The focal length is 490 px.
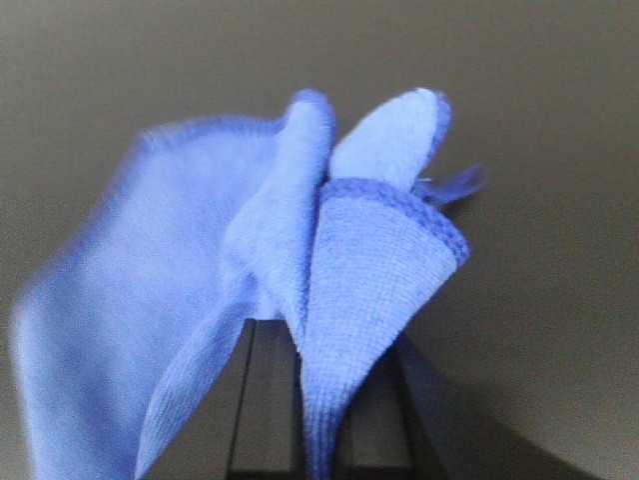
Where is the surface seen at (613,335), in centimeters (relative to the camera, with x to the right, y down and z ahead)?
(10.1, 3.9, 17.2)

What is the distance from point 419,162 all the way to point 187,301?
11.6 centimetres

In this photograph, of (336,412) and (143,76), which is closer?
(336,412)

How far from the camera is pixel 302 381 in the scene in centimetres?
8.9

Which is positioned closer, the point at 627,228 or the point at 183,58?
the point at 627,228

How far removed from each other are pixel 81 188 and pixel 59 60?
3.35 inches

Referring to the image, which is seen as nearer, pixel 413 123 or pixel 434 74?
pixel 413 123

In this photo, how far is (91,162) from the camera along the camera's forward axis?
23.8 centimetres

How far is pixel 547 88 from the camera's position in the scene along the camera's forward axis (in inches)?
8.40

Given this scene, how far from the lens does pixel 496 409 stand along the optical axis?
0.169 metres

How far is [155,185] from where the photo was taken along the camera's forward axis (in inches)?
8.79

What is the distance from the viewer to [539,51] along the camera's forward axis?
0.725 ft

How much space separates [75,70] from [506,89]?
21.7cm

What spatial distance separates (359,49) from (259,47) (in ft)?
0.168

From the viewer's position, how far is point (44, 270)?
21.7cm

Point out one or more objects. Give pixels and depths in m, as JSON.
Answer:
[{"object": "cloth", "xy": [329, 290], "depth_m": 0.102}]

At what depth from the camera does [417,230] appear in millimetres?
108

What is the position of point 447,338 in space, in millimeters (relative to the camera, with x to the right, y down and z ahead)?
(47, 42, 180)
